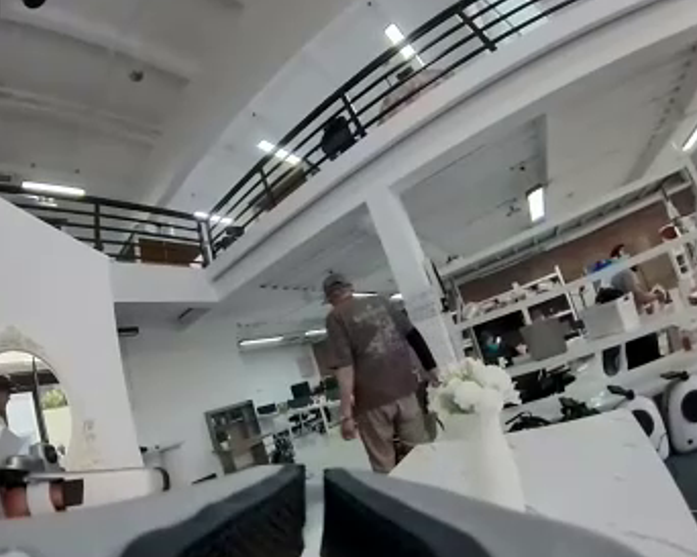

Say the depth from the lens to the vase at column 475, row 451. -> 0.46 m
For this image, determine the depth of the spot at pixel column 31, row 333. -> 0.92 m
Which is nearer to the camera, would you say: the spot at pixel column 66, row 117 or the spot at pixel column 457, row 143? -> the spot at pixel column 457, row 143
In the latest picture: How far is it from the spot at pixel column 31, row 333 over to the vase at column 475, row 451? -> 1.66 m
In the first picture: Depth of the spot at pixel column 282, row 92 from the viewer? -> 5.00 m
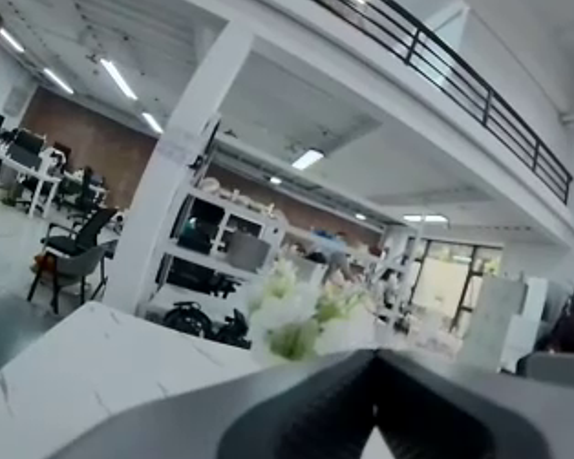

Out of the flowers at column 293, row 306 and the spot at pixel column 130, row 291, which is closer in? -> the flowers at column 293, row 306
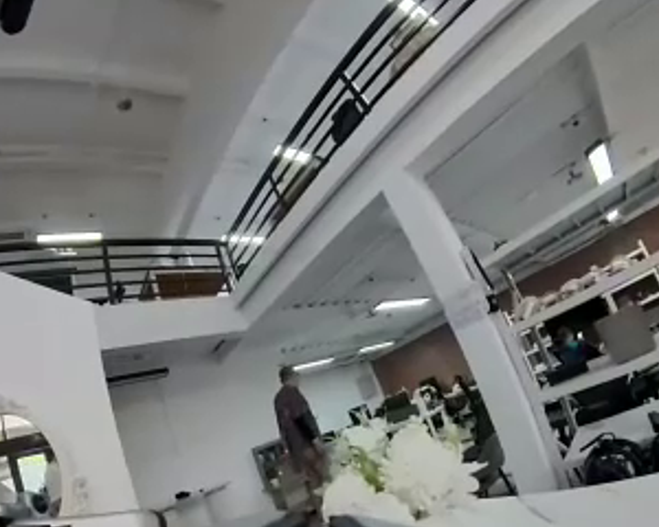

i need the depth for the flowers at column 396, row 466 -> 0.21 m
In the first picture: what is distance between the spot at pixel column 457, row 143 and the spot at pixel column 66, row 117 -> 5.59 m
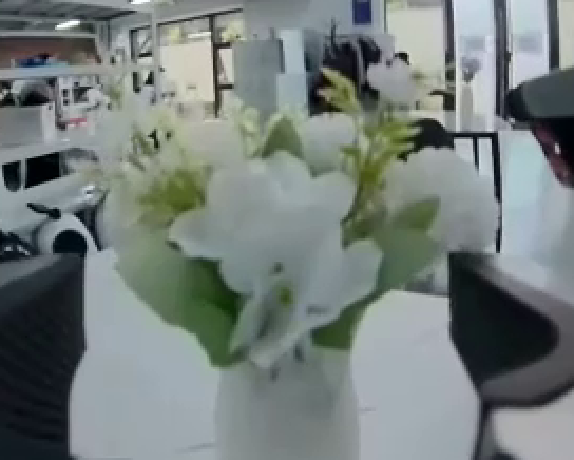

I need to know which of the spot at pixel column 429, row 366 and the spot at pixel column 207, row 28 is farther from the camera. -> the spot at pixel column 207, row 28
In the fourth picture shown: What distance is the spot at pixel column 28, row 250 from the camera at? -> 1.30 m
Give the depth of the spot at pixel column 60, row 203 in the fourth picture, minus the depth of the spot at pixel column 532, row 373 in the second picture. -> 1.49 m
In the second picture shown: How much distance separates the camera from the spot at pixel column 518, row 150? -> 2.88 m
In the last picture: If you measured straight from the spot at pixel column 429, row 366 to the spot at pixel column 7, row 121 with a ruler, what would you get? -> 2.01 m
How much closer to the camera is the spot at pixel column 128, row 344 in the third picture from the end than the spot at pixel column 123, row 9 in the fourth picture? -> 1.00 m
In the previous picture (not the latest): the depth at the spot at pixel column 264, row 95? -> 5.13 m
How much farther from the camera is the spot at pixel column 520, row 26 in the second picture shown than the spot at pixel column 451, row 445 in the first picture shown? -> 1.68 m
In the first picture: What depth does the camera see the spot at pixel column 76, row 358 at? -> 1.07 m
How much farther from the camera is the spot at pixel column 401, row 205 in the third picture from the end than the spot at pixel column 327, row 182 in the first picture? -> 2.20 m
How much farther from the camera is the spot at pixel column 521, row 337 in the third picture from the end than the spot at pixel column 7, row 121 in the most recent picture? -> 1.75 m
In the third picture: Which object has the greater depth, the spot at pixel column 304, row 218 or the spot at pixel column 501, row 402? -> the spot at pixel column 304, row 218
